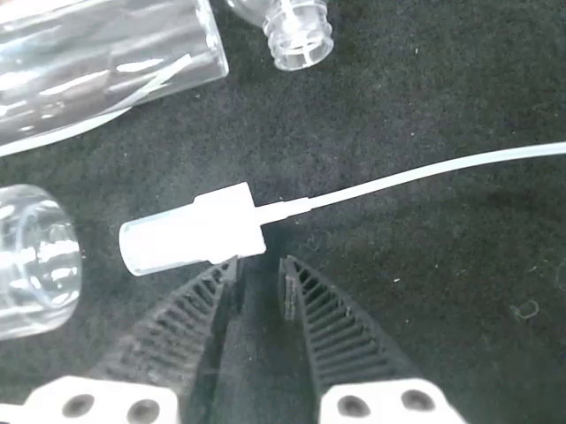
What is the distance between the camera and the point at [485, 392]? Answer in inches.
5.5 in
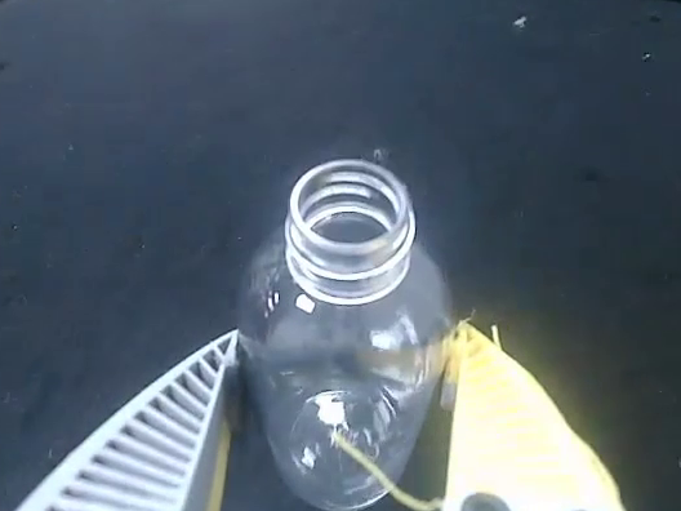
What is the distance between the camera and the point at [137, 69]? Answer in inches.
14.3 in
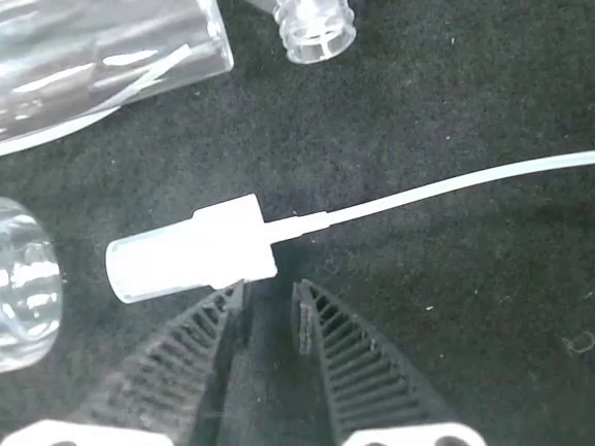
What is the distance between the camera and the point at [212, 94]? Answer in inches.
5.6 in
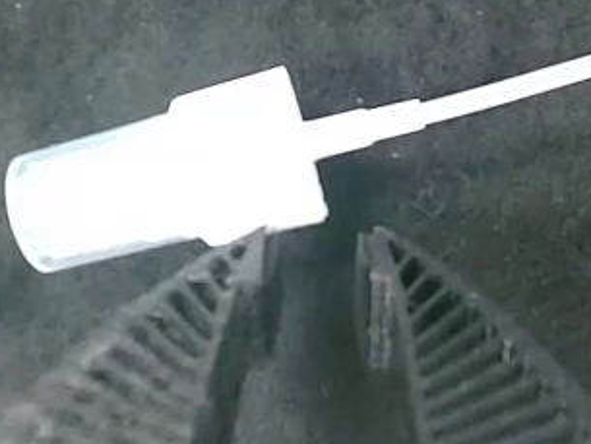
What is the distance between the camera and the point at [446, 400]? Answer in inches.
3.9 in
